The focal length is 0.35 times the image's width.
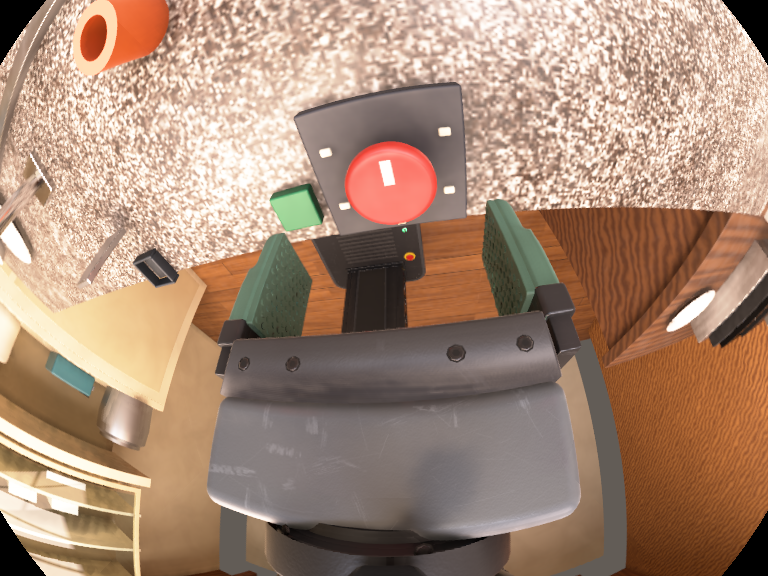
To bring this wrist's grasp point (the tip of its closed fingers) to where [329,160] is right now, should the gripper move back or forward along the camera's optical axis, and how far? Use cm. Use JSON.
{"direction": "forward", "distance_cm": 3.5}

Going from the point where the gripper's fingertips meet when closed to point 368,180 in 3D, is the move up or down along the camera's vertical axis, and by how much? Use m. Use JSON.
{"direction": "up", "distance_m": 0.040}

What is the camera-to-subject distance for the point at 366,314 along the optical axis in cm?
105.7

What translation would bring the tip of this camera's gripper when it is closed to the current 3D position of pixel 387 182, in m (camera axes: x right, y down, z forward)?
(0.000, -0.040, 0.018)

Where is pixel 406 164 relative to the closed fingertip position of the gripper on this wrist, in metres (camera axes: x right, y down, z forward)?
(0.011, -0.047, 0.008)

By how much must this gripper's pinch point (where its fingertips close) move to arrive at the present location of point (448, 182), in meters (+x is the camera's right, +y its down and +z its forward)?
(0.044, -0.054, 0.048)

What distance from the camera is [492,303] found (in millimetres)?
1879

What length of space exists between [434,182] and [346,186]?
2.05 inches

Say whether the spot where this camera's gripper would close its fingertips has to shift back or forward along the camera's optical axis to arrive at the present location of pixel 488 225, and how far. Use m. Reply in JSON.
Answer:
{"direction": "back", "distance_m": 0.020}

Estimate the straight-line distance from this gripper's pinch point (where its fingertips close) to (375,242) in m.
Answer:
0.984

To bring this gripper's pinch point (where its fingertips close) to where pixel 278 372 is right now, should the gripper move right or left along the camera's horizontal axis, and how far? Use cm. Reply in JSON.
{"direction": "left", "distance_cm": 3.1}

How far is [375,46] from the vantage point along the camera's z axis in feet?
0.369

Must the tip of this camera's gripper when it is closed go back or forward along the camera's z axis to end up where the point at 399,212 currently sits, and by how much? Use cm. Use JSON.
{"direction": "forward", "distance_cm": 3.5}

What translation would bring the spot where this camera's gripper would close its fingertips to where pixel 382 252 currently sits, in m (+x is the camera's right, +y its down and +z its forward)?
(-0.008, -0.131, 1.014)

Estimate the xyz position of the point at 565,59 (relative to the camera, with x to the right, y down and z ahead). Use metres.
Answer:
(0.120, -0.151, 0.100)

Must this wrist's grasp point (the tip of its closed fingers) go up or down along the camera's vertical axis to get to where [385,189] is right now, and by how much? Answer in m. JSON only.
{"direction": "up", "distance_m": 0.037}

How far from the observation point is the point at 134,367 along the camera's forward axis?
0.992 meters

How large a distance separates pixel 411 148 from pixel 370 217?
0.171 feet

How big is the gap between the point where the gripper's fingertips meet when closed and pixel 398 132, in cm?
7.9

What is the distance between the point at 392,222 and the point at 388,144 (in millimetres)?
53
